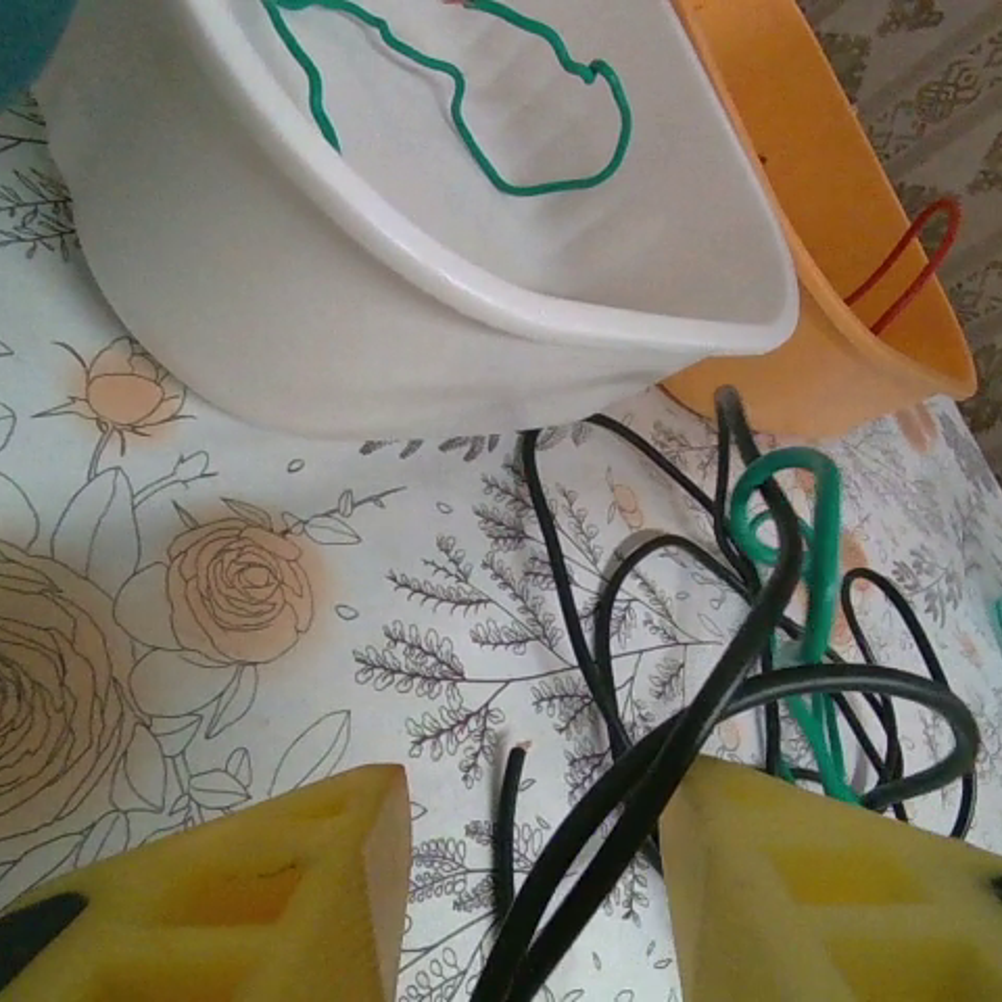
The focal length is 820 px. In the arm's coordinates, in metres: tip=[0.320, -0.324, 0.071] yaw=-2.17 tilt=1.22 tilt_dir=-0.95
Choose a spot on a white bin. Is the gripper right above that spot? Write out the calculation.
White bin: at (358, 293)
Where the gripper would land: (304, 874)
Error right in the image ≈ -0.034 m, after correcting for the viewing angle (in raw pixels, the point is right of the landing spot)
Error up in the image ≈ 0.058 m
Image right, in the arm's axes = (cos(yaw), sin(yaw)) = (cos(-2.17), sin(-2.17)) = (-0.564, -0.826)
Image up, in the arm's axes = (-sin(yaw), cos(yaw)) = (0.826, -0.564)
Move = error right · image right + error up · image up = -0.034 · (-0.564, -0.826) + 0.058 · (0.826, -0.564) = (0.067, -0.005) m
New position = tip + move = (0.320, -0.324) + (0.067, -0.005) = (0.387, -0.329) m
Length of the move = √(0.067² + (-0.005)²) = 0.067 m
Lined up (within 0.02 m)? 0.067 ≥ 0.02, so no
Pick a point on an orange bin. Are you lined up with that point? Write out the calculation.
Orange bin: at (836, 376)
Where the gripper would land: (304, 874)
Error right in the image ≈ 0.125 m
Error up in the image ≈ 0.148 m
Image right, in the arm's axes = (cos(yaw), sin(yaw)) = (cos(-2.17), sin(-2.17)) = (-0.564, -0.826)
Image up, in the arm's axes = (-sin(yaw), cos(yaw)) = (0.826, -0.564)
Move = error right · image right + error up · image up = 0.125 · (-0.564, -0.826) + 0.148 · (0.826, -0.564) = (0.052, -0.187) m
New position = tip + move = (0.320, -0.324) + (0.052, -0.187) = (0.372, -0.511) m
Length of the move = √(0.052² + (-0.187)²) = 0.194 m
Lined up (within 0.02 m)? 0.194 ≥ 0.02, so no
